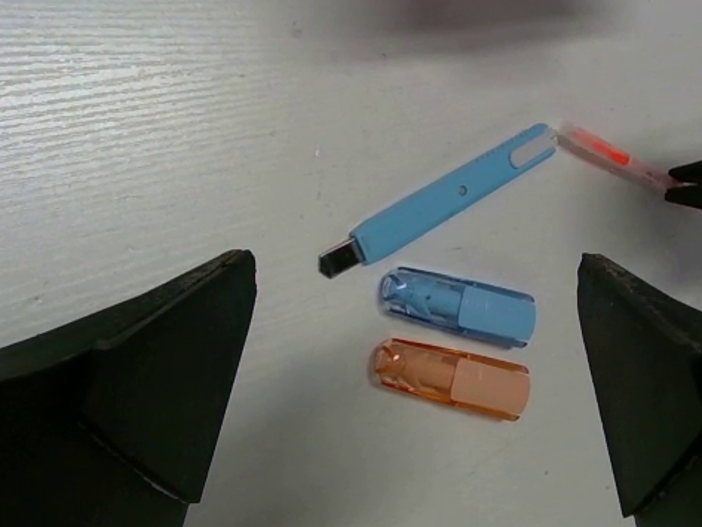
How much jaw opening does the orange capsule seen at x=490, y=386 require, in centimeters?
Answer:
Around 2.3 centimeters, I'd say.
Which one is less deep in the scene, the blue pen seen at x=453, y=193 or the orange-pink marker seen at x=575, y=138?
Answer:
The nearer one is the blue pen.
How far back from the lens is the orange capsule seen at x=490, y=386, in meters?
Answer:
About 0.270 meters.
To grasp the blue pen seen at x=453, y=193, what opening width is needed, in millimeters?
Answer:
My estimate is 17 millimeters.
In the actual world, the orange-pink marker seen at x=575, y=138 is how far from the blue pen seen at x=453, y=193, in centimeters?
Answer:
Looks like 10.1 centimeters.
